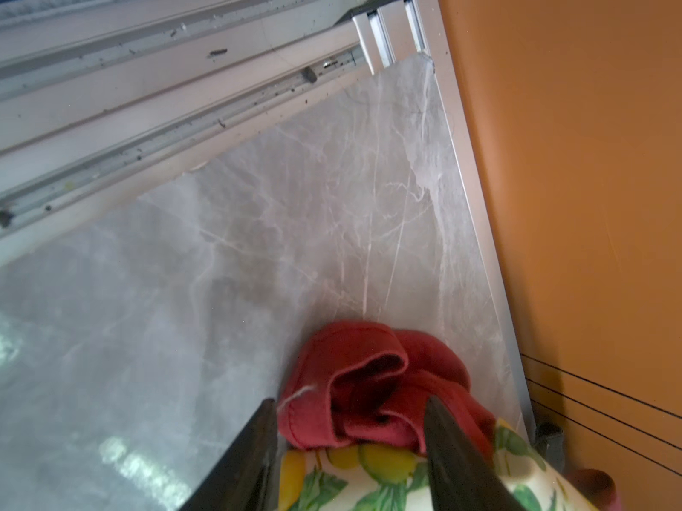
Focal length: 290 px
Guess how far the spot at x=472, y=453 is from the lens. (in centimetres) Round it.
around 7 cm
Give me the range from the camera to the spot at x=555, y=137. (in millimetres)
around 168 mm
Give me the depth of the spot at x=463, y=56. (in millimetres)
around 182 mm
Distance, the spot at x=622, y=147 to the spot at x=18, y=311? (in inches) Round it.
around 10 in
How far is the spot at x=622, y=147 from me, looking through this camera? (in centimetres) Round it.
around 15 cm
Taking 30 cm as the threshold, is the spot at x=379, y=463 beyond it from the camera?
nope
